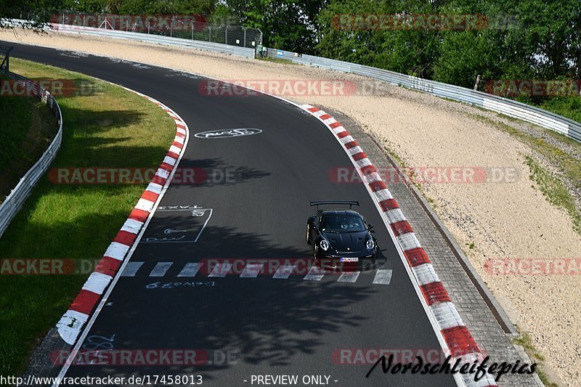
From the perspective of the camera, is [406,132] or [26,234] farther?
[406,132]

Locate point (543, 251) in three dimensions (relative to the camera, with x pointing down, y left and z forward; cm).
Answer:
(162, -704, 1703)

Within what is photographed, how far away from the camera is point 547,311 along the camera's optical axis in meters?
13.3

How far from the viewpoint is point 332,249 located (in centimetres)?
1460

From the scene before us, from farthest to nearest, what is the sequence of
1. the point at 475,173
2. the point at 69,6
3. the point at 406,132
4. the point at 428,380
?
the point at 69,6 > the point at 406,132 > the point at 475,173 > the point at 428,380

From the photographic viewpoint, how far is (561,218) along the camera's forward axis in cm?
2036

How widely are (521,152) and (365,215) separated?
13.2 metres

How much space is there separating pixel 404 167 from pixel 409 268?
924cm

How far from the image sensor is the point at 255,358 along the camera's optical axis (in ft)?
35.7

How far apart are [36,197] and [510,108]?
28.7 meters

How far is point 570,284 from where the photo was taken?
1516 cm

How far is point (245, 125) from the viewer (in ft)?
95.0

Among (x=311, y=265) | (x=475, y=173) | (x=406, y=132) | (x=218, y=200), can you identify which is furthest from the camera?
(x=406, y=132)

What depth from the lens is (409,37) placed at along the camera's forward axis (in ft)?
191

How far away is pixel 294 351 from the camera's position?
36.5 feet

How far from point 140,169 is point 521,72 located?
39.5 metres

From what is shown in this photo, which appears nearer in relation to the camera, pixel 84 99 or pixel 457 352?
pixel 457 352

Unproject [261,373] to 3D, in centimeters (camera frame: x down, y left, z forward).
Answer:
(308, 50, 1046)

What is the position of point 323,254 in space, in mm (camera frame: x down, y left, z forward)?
(1457, -789, 14633)

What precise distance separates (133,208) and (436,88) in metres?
29.4

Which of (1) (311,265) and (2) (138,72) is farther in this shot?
(2) (138,72)

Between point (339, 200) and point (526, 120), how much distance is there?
21685 mm

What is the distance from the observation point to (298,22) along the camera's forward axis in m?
69.9
